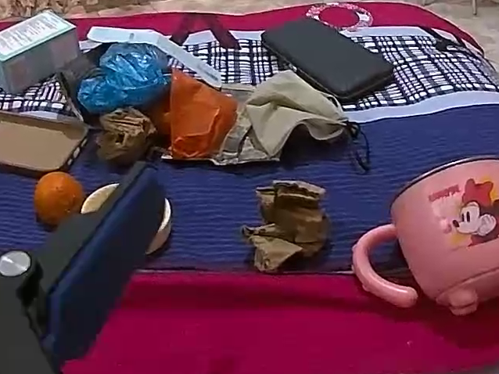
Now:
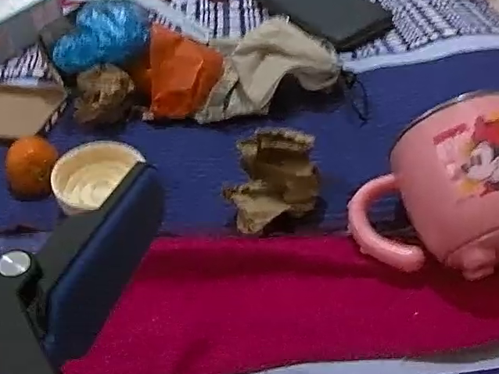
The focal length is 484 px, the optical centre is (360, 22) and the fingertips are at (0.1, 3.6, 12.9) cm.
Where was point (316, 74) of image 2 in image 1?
[324, 126]
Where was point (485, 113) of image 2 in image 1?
[475, 176]
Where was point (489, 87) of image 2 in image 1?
[480, 149]
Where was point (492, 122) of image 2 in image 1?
[481, 184]
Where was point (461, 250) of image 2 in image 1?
[449, 291]
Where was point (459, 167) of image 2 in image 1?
[450, 222]
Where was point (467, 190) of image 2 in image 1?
[456, 241]
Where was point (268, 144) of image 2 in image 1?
[284, 193]
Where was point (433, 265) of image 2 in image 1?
[425, 302]
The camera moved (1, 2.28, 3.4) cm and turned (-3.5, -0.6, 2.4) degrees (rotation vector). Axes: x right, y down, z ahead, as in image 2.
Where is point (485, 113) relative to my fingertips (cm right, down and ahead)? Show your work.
Match in image 1: (475, 176)
Lens distortion: too large to triangulate
Depth by eye ≈ 21.4 cm
Right of the camera ≈ 5.7 cm
Down from the camera ≈ 4.1 cm
From the fingertips = (right, down, depth) - fingertips = (5.7, 4.1, 21.4) - (0.1, 3.6, 12.9) = (5.6, 0.5, 8.5) cm
Is that point where the fingertips would close? no
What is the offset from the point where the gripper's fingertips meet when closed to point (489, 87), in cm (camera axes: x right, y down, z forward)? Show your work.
Match in image 1: (480, 149)
Lens distortion: too large to triangulate
Depth by eye ≈ 36.4 cm
Right of the camera ≈ 10.0 cm
Down from the camera ≈ 5.0 cm
From the fingertips = (right, down, depth) - fingertips = (10.0, 5.0, 36.4) - (0.1, 3.6, 12.9) = (9.9, 1.4, 23.5) cm
Is that point where the fingertips would close? no
